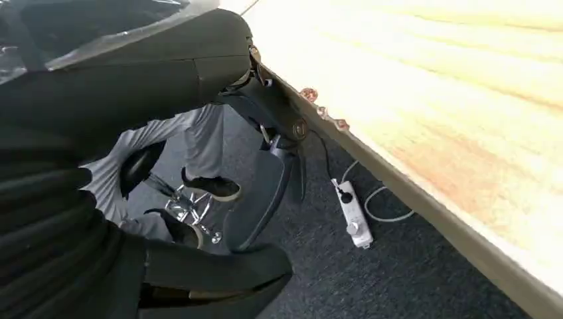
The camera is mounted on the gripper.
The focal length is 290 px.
How far off is the power strip at (352,212) from whoever took this picture?
901 mm

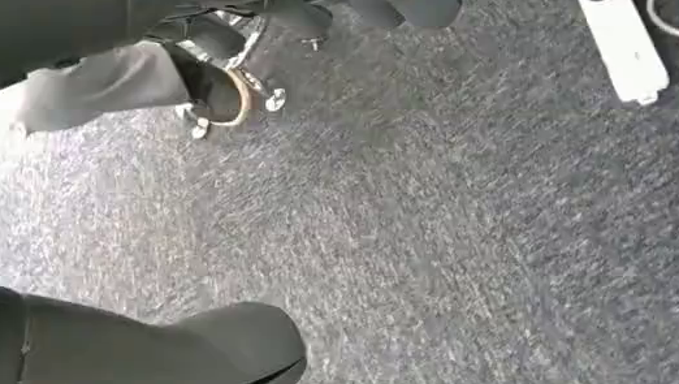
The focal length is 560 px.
How far off is the white power strip at (621,27) from whoever took this picture?
677 mm

